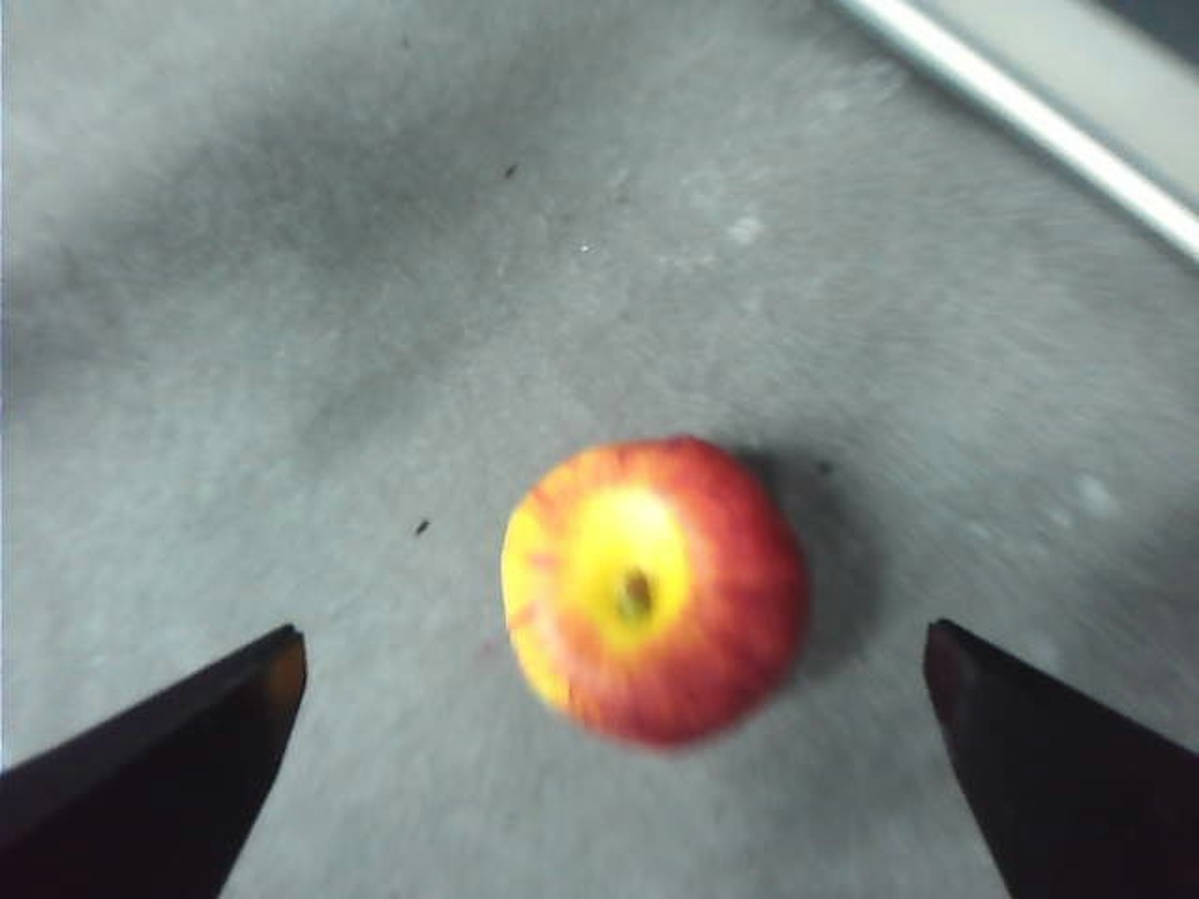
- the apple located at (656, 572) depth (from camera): 17.8 cm
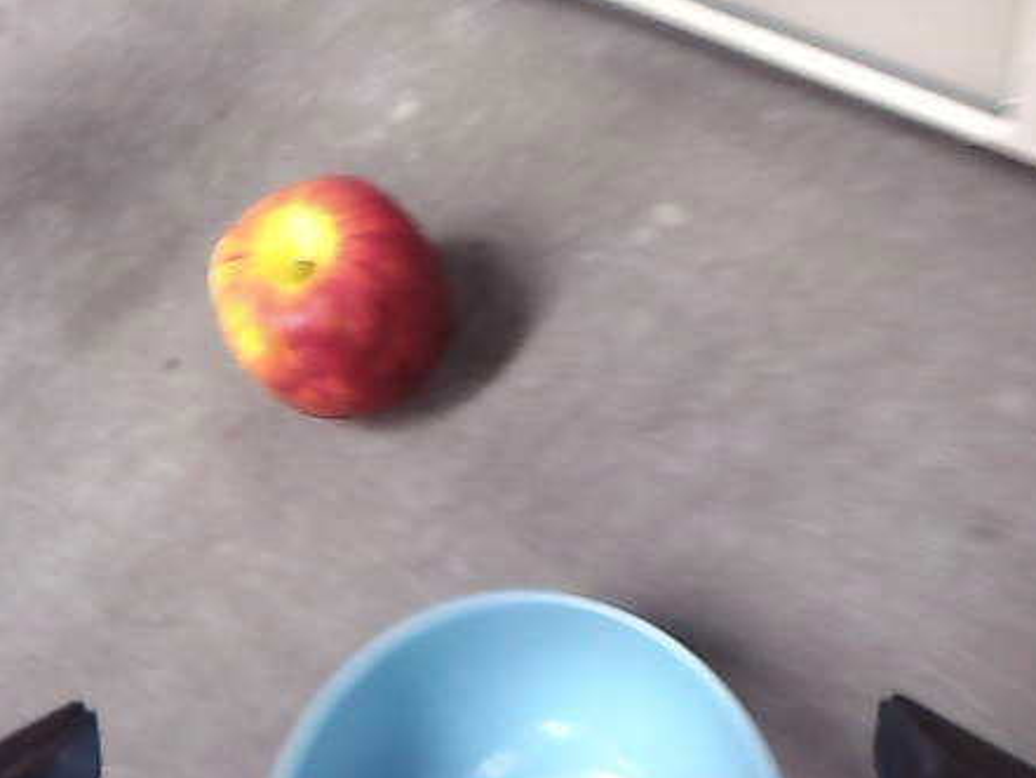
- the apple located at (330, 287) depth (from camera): 31.2 cm
